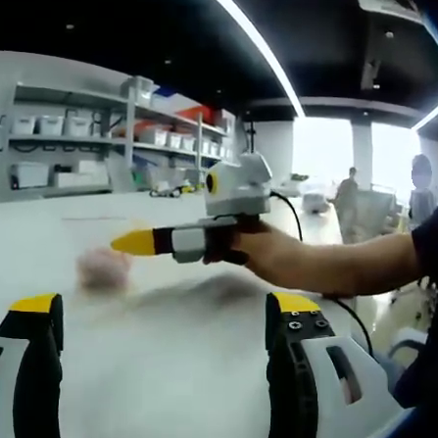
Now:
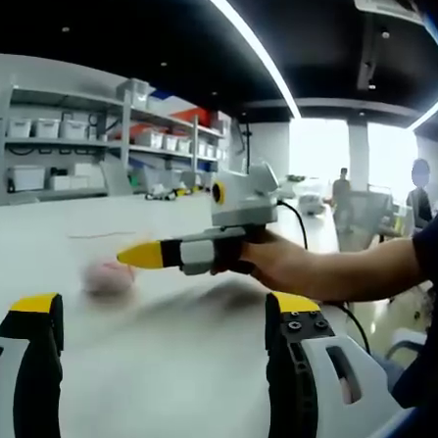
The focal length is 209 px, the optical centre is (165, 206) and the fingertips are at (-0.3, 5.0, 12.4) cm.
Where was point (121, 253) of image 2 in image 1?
[114, 240]
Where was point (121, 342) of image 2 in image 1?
[117, 331]
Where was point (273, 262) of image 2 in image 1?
[266, 251]
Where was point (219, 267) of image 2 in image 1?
[212, 256]
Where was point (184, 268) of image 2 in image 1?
[176, 256]
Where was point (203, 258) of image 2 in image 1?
[194, 245]
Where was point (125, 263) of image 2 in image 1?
[119, 250]
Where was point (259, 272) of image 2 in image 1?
[252, 263]
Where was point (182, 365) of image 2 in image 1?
[177, 355]
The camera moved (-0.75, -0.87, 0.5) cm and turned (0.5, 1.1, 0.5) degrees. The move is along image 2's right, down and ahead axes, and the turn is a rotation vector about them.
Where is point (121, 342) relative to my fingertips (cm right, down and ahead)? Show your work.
Same point in image 1: (117, 331)
Lens distortion: too large to triangulate
Depth ≈ 16.7 cm
Right of the camera ≈ -4.2 cm
Down from the camera ≈ 13.2 cm
From the fingertips = (right, down, depth) - fingertips = (-4.2, 13.2, 16.7) - (-0.3, 5.0, 12.4) = (-3.9, 8.2, 4.3) cm
If I closed now, would that point be between the fingertips? no
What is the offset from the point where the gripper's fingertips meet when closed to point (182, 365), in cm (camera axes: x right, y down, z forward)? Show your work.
Same point in image 1: (177, 355)
Lens distortion: too large to triangulate
Depth ≈ 14.1 cm
Right of the camera ≈ 1.5 cm
Down from the camera ≈ 13.8 cm
From the fingertips = (right, down, depth) - fingertips = (1.5, 13.8, 14.1) - (-0.3, 5.0, 12.4) = (1.8, 8.8, 1.7) cm
If I closed now, would that point be between the fingertips? no
